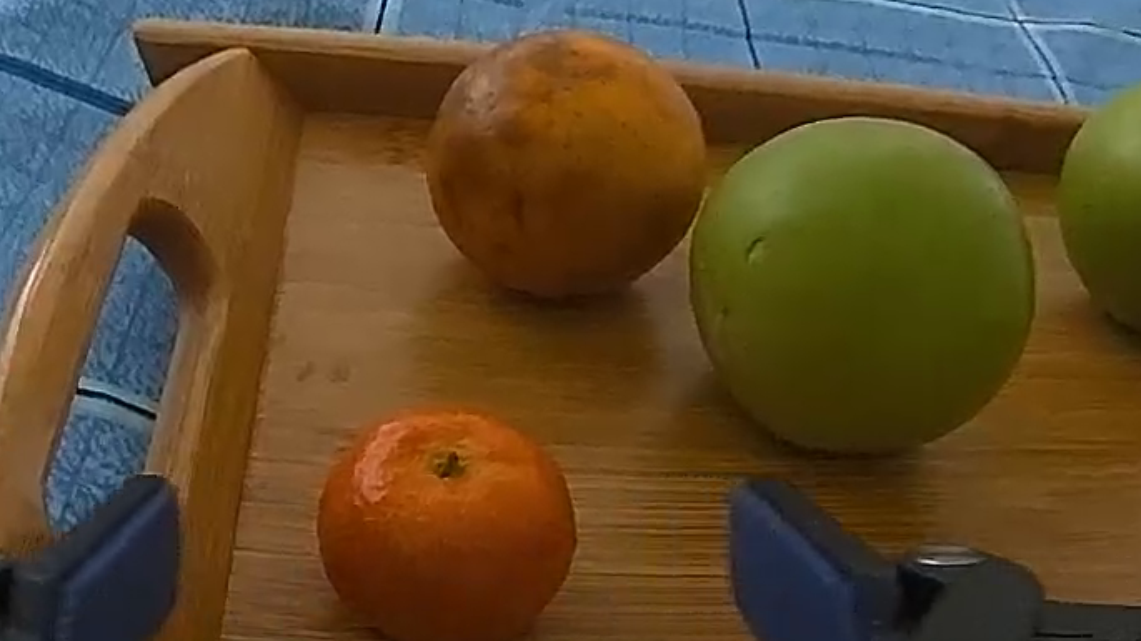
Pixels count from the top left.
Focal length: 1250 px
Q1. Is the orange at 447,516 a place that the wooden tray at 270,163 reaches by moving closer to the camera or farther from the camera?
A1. closer

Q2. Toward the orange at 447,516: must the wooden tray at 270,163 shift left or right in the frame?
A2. right

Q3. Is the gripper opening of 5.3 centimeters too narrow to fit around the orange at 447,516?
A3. no

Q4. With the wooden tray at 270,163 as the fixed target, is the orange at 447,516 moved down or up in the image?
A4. up

